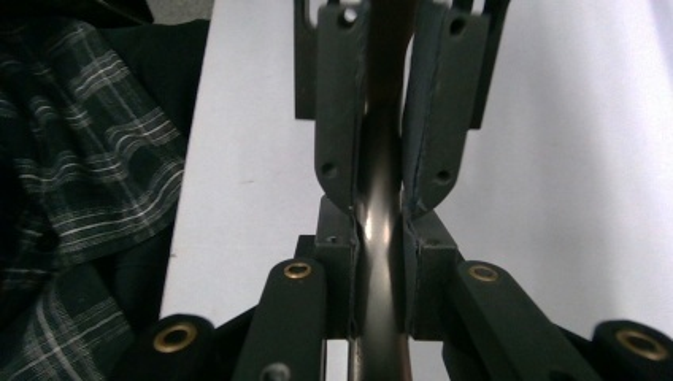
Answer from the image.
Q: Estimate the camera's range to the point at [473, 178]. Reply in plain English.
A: I'd estimate 6.1in.
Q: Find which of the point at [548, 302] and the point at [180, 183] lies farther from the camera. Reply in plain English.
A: The point at [180, 183], it's more distant.
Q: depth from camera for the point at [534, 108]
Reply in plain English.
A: The depth is 6.5in.
